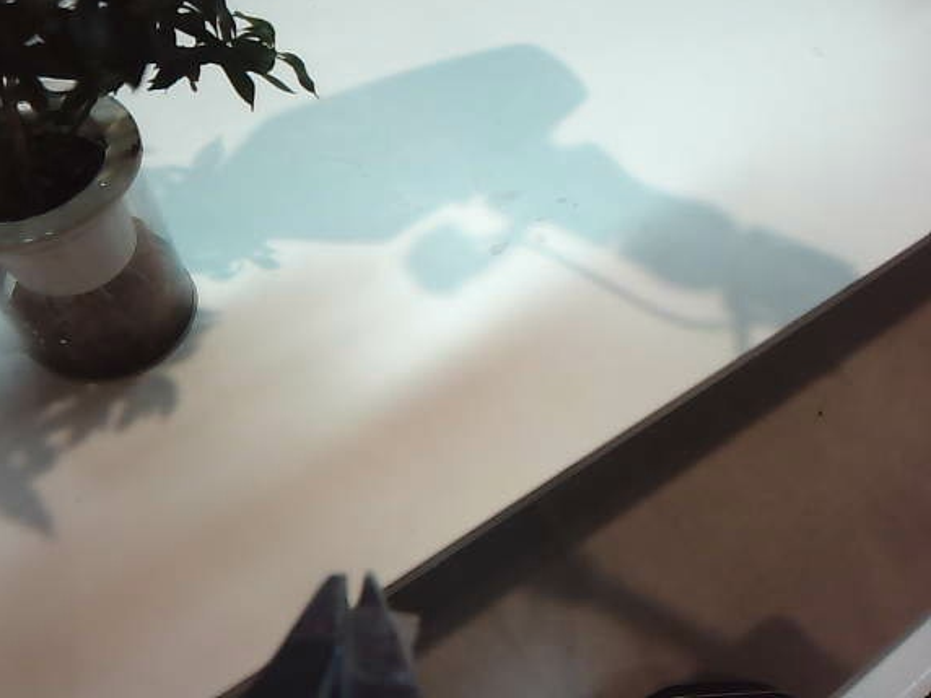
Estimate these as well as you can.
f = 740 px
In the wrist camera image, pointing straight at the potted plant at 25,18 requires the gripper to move up.
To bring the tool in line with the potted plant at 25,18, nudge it left.
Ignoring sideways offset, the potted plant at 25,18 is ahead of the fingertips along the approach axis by 24 cm.
